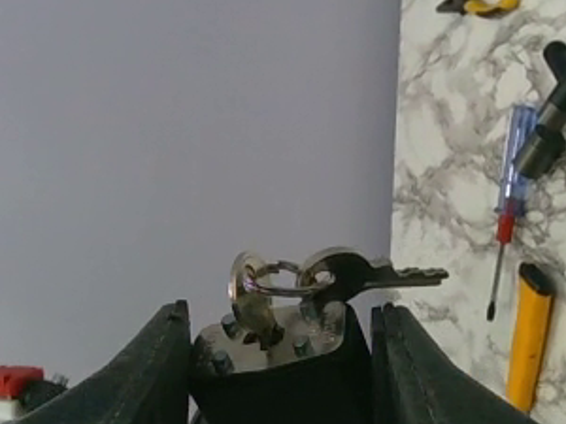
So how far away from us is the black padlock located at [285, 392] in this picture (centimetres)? 13.7 centimetres.
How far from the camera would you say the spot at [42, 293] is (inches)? 34.7 inches.
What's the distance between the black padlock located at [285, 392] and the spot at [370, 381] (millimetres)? 16 millimetres.
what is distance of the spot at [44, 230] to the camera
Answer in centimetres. 88.3 centimetres.
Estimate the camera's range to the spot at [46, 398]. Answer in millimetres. 240 millimetres.
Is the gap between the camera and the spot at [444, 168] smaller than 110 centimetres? Yep.
